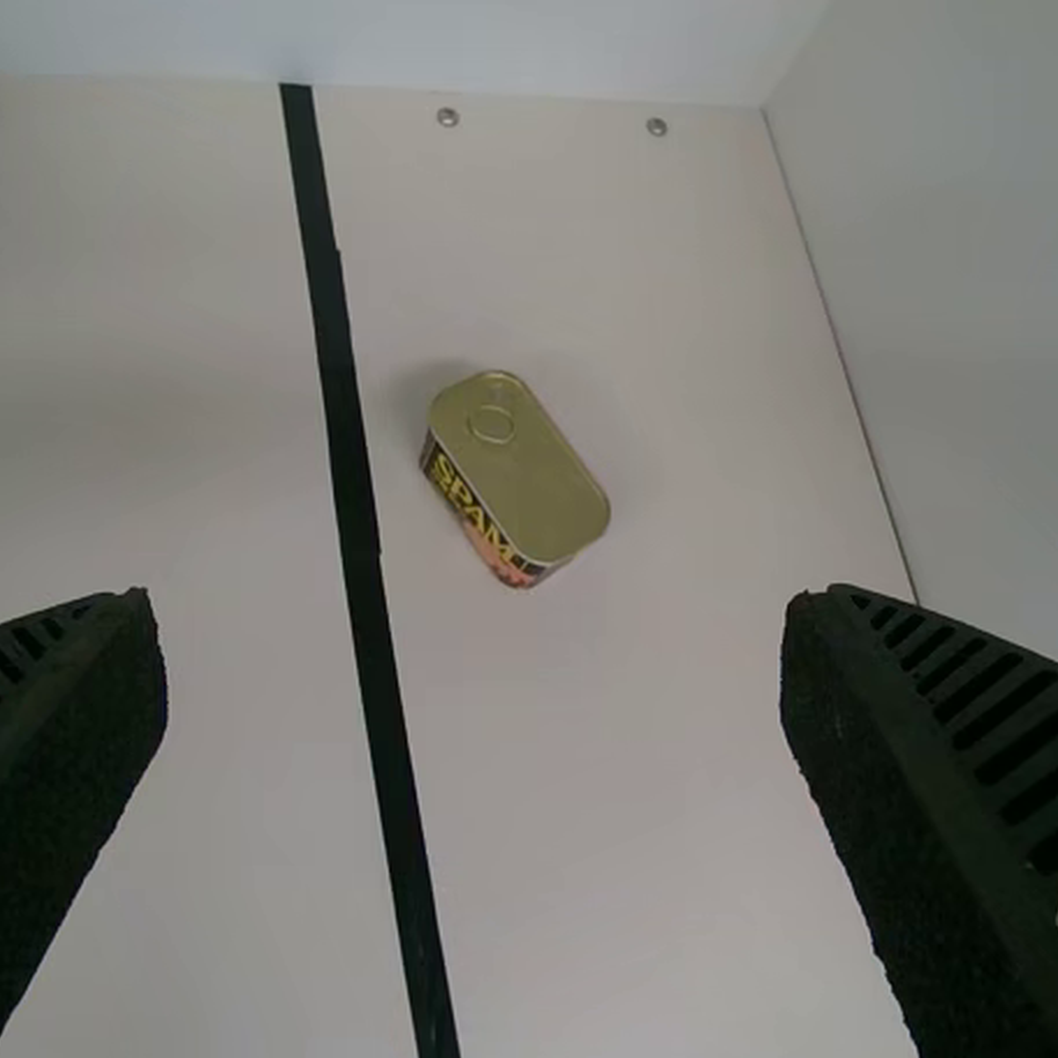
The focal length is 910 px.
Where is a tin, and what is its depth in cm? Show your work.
Pixel: (526, 478)
Edge pixels: (445, 387), (568, 560)
Span in the image = √((568 - 445)² + (560 - 387)²) = 212 px
Real span ≈ 10.3 cm
Depth = focal length × real span / span in the image = 910 × 10.3 / 212 = 44.2 cm
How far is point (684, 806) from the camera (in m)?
0.45
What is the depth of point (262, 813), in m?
0.40
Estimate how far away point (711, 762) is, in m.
0.46
